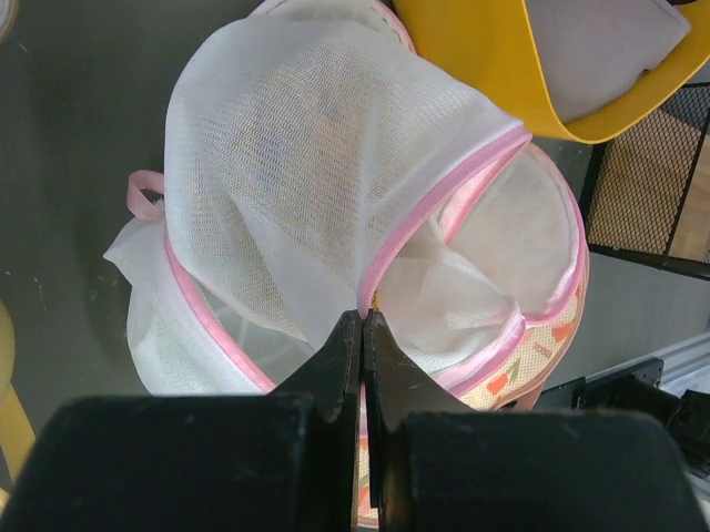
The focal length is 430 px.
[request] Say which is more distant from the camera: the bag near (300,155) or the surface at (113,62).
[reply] The surface at (113,62).
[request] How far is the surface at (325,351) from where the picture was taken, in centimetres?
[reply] Around 10.4 cm.
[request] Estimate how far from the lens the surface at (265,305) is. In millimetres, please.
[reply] Around 178 mm.
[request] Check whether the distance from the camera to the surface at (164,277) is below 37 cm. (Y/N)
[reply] Y.
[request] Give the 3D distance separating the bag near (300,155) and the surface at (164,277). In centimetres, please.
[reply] Around 8.4 cm.
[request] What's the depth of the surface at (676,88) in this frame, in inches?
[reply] Around 11.2 in.
